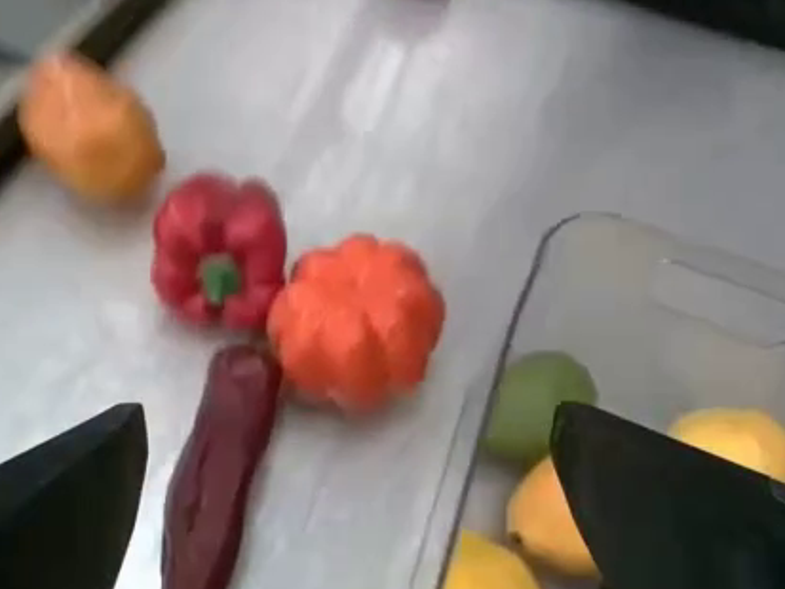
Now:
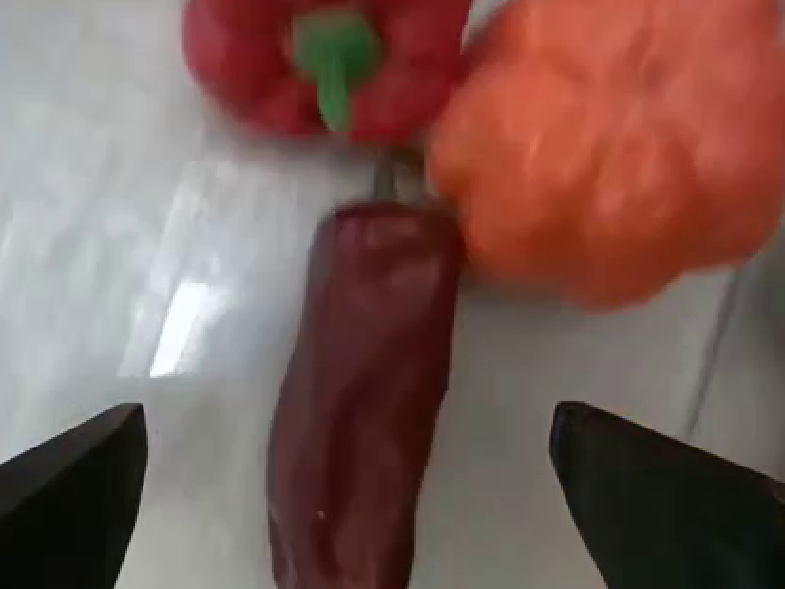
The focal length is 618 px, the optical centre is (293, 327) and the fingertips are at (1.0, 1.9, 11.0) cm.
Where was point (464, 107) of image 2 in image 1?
[278, 299]
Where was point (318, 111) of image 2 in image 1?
[213, 306]
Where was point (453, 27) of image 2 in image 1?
[275, 267]
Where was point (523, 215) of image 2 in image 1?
[301, 346]
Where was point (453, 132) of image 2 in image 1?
[274, 312]
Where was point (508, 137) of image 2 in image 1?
[294, 310]
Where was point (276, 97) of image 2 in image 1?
[191, 299]
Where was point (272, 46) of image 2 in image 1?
[191, 272]
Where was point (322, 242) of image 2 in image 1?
[211, 370]
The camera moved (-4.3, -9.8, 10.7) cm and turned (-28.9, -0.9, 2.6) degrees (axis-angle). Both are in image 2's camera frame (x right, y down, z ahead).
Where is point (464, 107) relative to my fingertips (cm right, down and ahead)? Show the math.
Match in image 1: (278, 299)
Lens distortion: small
Without the rotation = (278, 299) rotated by (28.9, 0.9, -2.6) degrees = (277, -51)
Disparity in x = 277 - 464 = -187 px
Pixels from centre = 277 - 293 = -16 px
Depth = (focal length * move right - pixels from centre * move ahead) / disparity = (618 * (-4.3) - (-16) * 10.7) / (-187) = (-2657.4 - (-171.2)) / (-187) = -2486.2 / (-187) = 13.3 cm
Right of the camera = (x - centre x) * depth / focal length = (464 - 293) * 13.3 / 618 = 3.7 cm
Down from the camera = (y - centre y) * depth / focal length = (107 - 327) * 13.3 / 618 = -4.7 cm
Offset = (right, down, depth) - fingertips = (3.7, -4.7, 13.3) - (1.0, 1.9, 11.0) = (2.7, -6.6, 2.3) cm
Between the fingers? no
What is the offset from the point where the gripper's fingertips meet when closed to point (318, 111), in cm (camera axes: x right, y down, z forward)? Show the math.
Match in image 1: (213, 306)
Lens distortion: small
Without the rotation = (213, 306) rotated by (28.9, 0.9, -2.6) degrees = (202, -37)
Disparity in y = -37 - 111 = -148 px
Pixels from centre = -37 - 327 = -364 px
Depth = (focal length * move down - pixels from centre * move ahead) / disparity = (618 * (-9.8) - (-364) * 10.7) / (-148) = (-6056.4 - (-3894.8)) / (-148) = -2161.6 / (-148) = 14.6 cm
Right of the camera = (x - centre x) * depth / focal length = (318 - 293) * 14.6 / 618 = 0.6 cm
Down from the camera = (y - centre y) * depth / focal length = (111 - 327) * 14.6 / 618 = -5.1 cm
Offset = (right, down, depth) - fingertips = (0.6, -5.1, 14.6) - (1.0, 1.9, 11.0) = (-0.4, -7.0, 3.6) cm
Between the fingers? no
